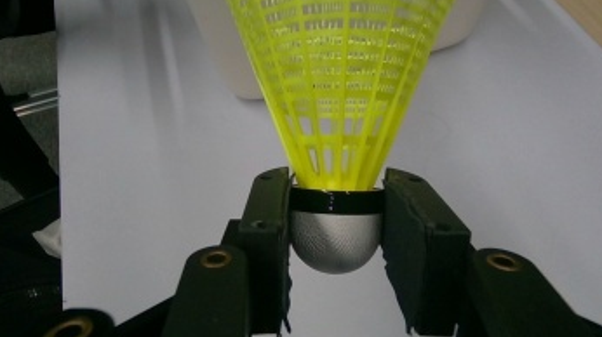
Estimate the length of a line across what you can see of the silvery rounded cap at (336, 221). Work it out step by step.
Physical span ≈ 2.0 cm
Endpoints: (335, 273), (337, 192)
Apparent span = √((337 − 335)² + (273 − 192)²) = 81 px
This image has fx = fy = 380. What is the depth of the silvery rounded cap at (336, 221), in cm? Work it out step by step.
Depth = focal length × physical span / apparent span = 380 × 2.0 / 81 = 9.4 cm
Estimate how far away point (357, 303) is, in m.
0.259
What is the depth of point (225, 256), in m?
0.069
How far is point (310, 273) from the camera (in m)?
0.272
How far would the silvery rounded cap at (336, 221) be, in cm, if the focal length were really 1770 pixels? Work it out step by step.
Depth = focal length × physical span / apparent span = 1770 × 2.0 / 81 = 43.7 cm
